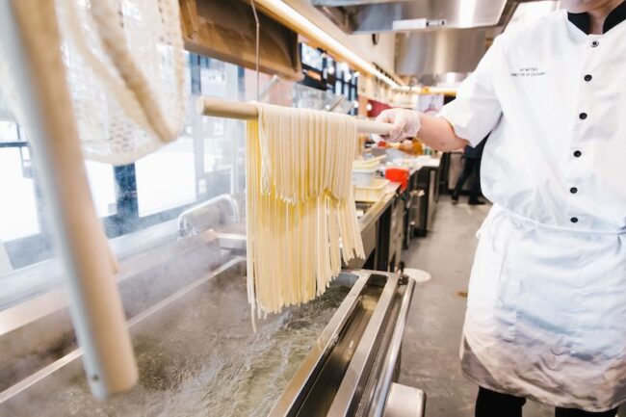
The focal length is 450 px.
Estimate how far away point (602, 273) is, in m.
0.917
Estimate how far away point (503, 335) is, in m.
1.051
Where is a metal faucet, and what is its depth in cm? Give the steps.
Position in the image: (209, 216)
Edge pixels: (178, 227), (238, 204)
Apparent size = √((238 − 178)² + (227 − 204)²) = 64 px
Physical size ≈ 20.0 cm
Depth = focal length × physical size ÷ apparent size = 450 × 20.0 ÷ 64 = 140.6 cm
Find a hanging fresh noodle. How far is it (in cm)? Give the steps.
Position in the image: (298, 205)
Edge pixels: (288, 305), (305, 111)
Apparent size = √((305 − 288)² + (305 − 111)²) = 195 px
Physical size ≈ 34.6 cm
Depth = focal length × physical size ÷ apparent size = 450 × 34.6 ÷ 195 = 79.8 cm
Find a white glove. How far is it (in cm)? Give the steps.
Position in the image: (400, 123)
Edge pixels: (376, 120), (420, 124)
Apparent size = √((420 − 376)² + (124 − 120)²) = 44 px
Physical size ≈ 9.9 cm
Depth = focal length × physical size ÷ apparent size = 450 × 9.9 ÷ 44 = 101.2 cm
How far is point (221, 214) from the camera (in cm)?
149.2
